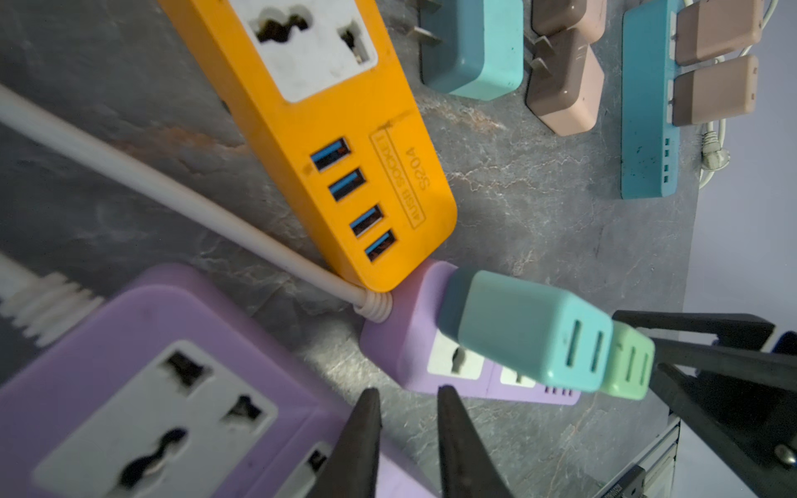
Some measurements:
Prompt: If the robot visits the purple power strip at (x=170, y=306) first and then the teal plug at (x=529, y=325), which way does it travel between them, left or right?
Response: right

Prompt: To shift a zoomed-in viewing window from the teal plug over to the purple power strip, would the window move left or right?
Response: left

